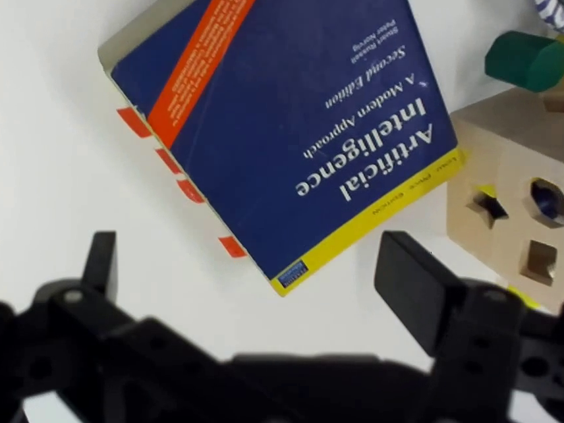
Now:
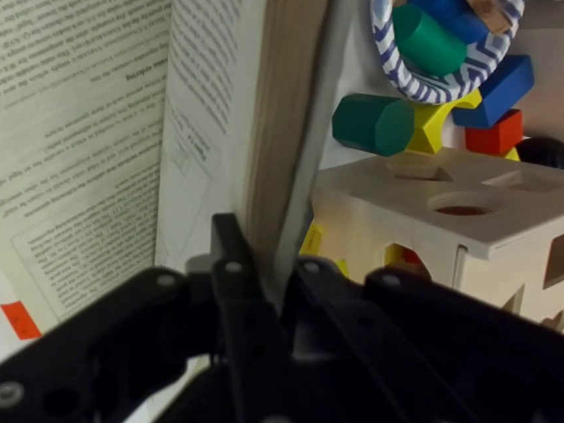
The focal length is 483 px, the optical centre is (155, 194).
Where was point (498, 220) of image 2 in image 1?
out of view
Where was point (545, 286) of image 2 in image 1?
out of view
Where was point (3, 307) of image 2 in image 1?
[220, 239]
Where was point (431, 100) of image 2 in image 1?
out of view
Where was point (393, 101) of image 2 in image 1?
[548, 44]
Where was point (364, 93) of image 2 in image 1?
[519, 32]
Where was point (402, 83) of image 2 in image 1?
[559, 24]
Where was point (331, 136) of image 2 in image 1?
[481, 73]
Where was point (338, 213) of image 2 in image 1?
[487, 149]
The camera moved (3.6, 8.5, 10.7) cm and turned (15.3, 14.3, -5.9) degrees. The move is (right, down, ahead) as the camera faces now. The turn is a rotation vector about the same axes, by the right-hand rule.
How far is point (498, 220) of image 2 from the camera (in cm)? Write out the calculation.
In image 1: out of view, so can't triangulate
Depth by eye ≈ 27.2 cm
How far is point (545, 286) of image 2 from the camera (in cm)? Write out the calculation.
In image 1: out of view, so can't triangulate
Depth by eye ≈ 29.2 cm
